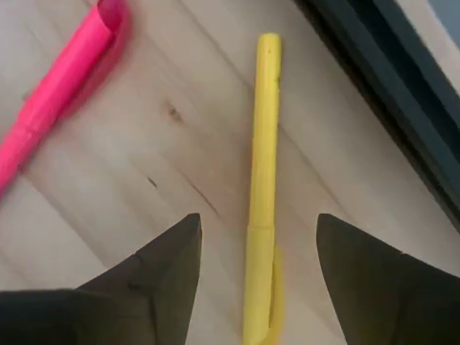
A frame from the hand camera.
The side of the image the black frame rail located at column 426, row 114 must move toward to reach the yellow marker located at column 262, row 172 is the left.
Looking at the image, the yellow marker located at column 262, row 172 is positioned relative to the black frame rail located at column 426, row 114 in this vertical direction: down.
The side of the image the pink marker located at column 34, row 125 must move toward to reach the yellow marker located at column 262, row 172 is the right.
best vertical move in the frame to get away from the pink marker located at column 34, row 125: down
